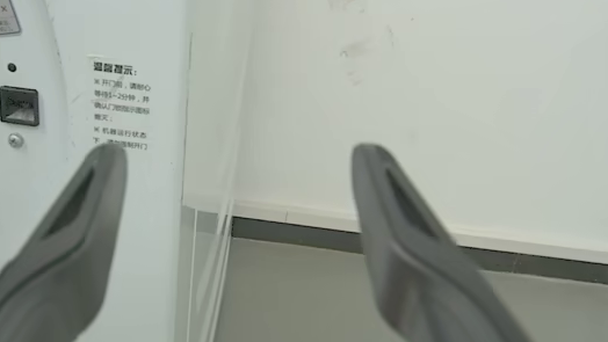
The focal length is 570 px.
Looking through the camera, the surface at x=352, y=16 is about 890 mm away.
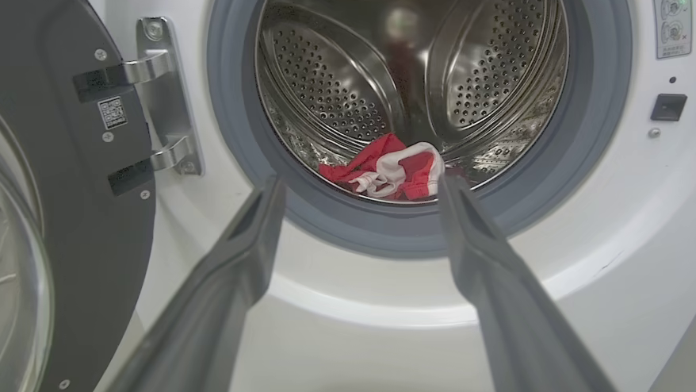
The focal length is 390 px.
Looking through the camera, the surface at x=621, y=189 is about 337 mm away.
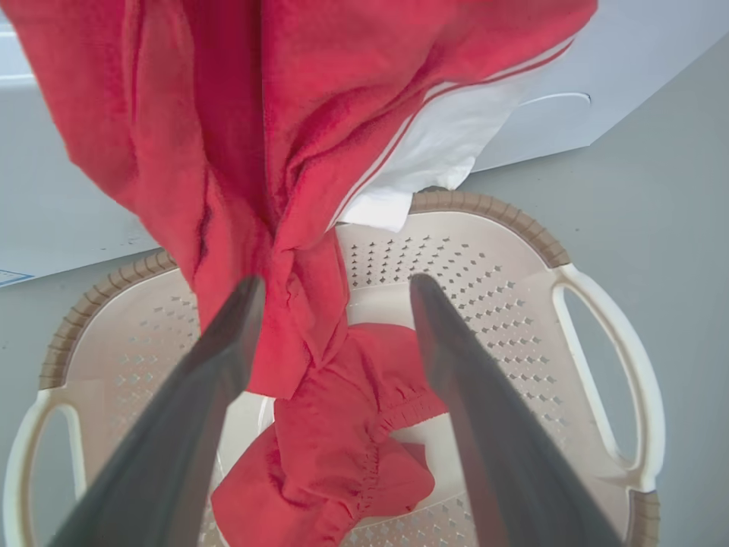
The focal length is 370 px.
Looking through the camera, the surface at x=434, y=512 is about 303 mm away.
